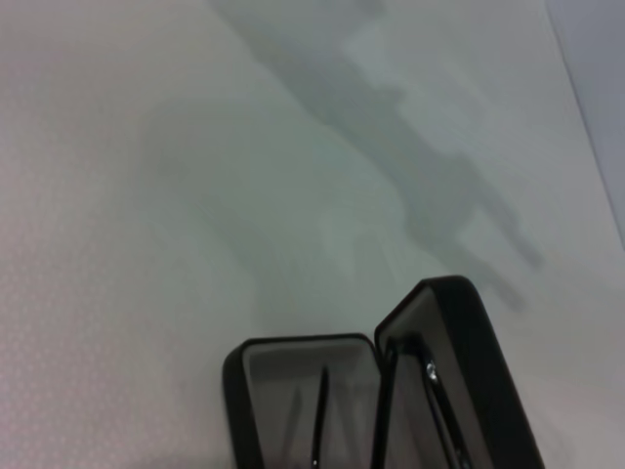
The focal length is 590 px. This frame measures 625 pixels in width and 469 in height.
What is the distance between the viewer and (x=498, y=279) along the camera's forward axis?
0.35 metres

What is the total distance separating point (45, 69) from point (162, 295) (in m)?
0.11

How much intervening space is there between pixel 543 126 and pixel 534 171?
53mm

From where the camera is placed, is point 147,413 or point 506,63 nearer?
point 147,413

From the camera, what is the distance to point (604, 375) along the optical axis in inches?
14.27

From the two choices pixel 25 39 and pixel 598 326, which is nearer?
pixel 25 39

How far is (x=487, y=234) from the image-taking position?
1.209 ft

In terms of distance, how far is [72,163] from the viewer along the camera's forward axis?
9.42 inches

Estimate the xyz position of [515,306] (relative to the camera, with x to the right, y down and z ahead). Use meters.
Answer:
(0.116, 0.041, 0.351)

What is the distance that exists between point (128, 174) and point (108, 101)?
3.9cm

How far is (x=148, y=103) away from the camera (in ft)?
0.90

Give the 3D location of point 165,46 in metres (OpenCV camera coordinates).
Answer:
(-0.077, -0.095, 0.298)

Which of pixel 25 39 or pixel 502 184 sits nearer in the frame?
pixel 25 39

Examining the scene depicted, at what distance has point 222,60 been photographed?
1.025 feet

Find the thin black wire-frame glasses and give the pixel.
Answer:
[320, 413]

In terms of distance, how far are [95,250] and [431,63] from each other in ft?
0.93

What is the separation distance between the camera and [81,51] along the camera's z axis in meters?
0.27

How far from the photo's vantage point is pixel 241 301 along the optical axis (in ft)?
0.83
